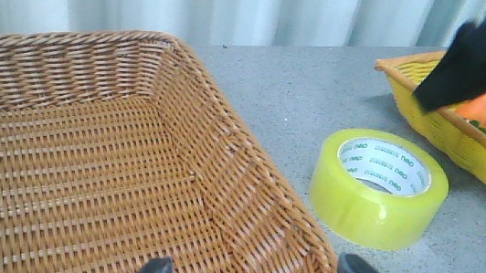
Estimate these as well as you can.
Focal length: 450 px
To be in the horizontal centre of the wrist-camera image, the tape would need to be nudged to the left.
Moving the tape over to the brown basket at column 110, row 158 requires a horizontal shift in the frame to the left.
